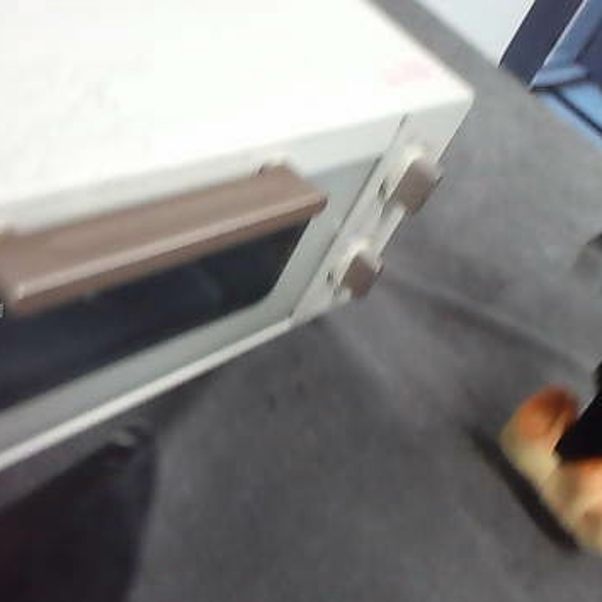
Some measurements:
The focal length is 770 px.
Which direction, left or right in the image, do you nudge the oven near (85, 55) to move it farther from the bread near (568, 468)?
left
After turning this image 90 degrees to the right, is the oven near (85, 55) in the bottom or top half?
top
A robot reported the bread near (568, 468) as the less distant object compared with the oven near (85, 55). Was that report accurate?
no
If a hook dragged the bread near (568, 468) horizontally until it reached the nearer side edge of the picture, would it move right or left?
right
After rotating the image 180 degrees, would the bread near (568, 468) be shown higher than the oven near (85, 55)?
yes
